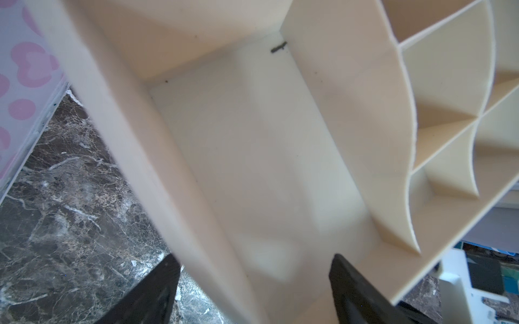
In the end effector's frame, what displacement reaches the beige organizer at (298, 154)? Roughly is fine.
3cm to the right, 4cm up and 4cm forward

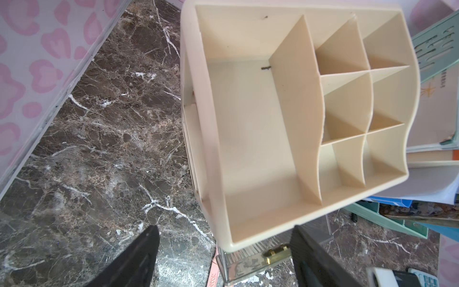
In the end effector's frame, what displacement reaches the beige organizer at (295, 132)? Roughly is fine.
7cm to the right, 3cm up and 8cm forward

